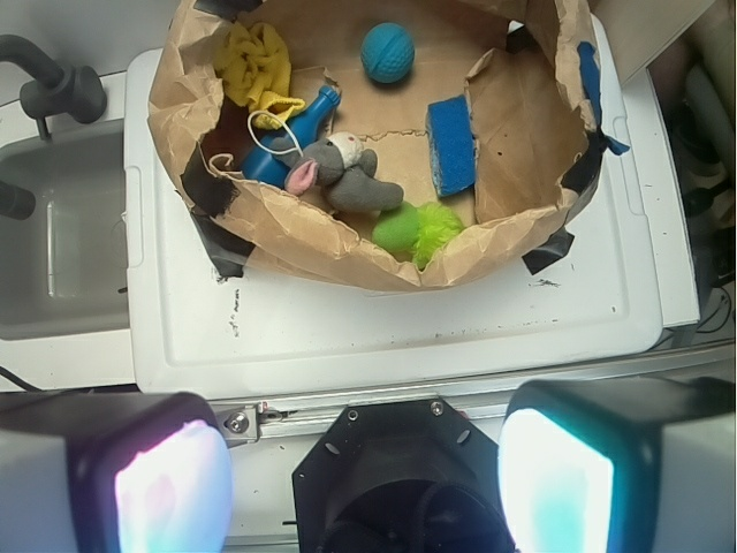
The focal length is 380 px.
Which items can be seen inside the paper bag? Yellow cloth, blue ball, blue bottle, grey plush, blue sponge, green fuzzy toy
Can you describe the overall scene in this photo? An open brown paper bag, patched with dark tape, holds a handful of toys and household items. It rests on a white plastic surface beside a grey sink with a dark faucet. Two glowing gripper fingers appear at the bottom of the view.
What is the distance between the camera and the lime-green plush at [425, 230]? 247 millimetres from the camera.
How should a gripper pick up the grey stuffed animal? Gently squeeze it around its soft body
